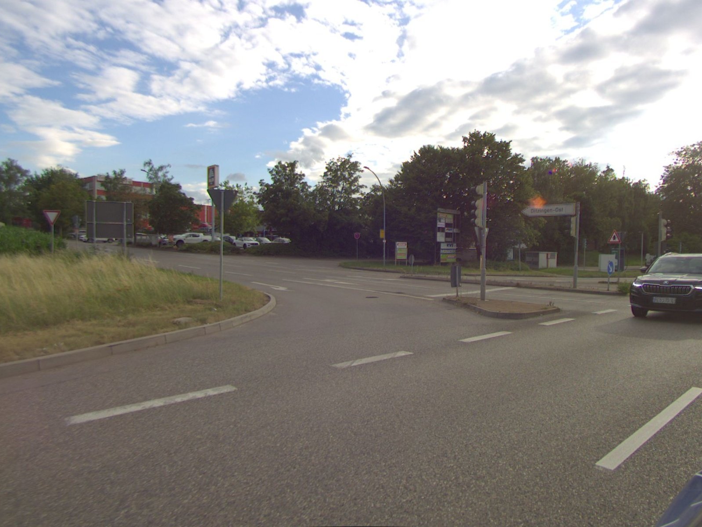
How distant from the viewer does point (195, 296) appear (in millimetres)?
11991

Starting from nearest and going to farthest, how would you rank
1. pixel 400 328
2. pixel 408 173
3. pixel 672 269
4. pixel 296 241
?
1. pixel 400 328
2. pixel 672 269
3. pixel 408 173
4. pixel 296 241

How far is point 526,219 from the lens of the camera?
44.9 meters

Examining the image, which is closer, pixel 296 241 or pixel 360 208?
pixel 296 241

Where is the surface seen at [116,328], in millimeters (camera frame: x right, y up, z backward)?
(-4253, -1128, -8003)

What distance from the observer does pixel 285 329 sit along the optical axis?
359 inches

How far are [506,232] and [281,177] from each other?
27852 mm

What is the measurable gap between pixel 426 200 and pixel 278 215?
59.2ft

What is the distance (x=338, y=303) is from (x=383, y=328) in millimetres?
4726

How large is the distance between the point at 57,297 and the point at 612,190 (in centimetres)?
7575

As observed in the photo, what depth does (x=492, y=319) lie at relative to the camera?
34.4 feet

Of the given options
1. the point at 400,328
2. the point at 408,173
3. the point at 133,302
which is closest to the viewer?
the point at 400,328

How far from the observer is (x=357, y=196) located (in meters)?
55.6

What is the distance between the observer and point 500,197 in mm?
40327

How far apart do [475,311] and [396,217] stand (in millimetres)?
30452

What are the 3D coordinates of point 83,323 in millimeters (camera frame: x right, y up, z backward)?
(-5000, -1078, -8250)

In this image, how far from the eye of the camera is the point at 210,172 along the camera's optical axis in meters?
51.0

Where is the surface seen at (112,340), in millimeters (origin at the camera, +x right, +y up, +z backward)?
(-3811, -1186, -7068)

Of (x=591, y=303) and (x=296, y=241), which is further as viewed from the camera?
(x=296, y=241)

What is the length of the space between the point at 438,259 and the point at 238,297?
33.1m

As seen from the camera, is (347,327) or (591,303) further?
(591,303)

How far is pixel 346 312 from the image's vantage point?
38.6 ft

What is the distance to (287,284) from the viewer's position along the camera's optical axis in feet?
70.3
